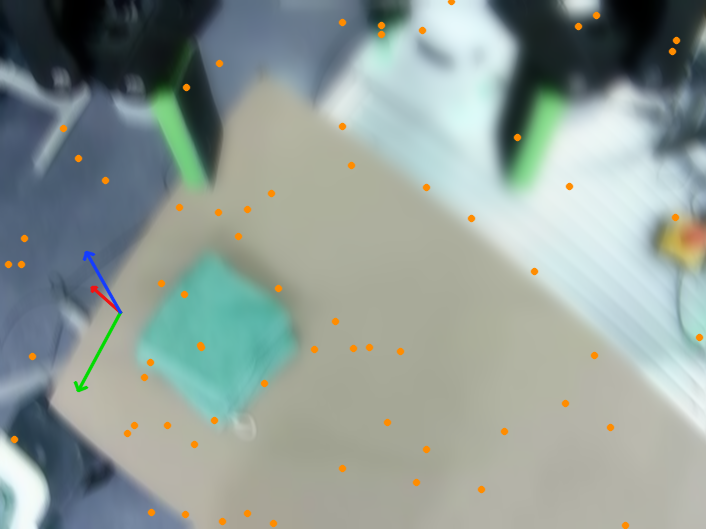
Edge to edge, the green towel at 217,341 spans 173 mm.
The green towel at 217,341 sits 642 mm from the camera.
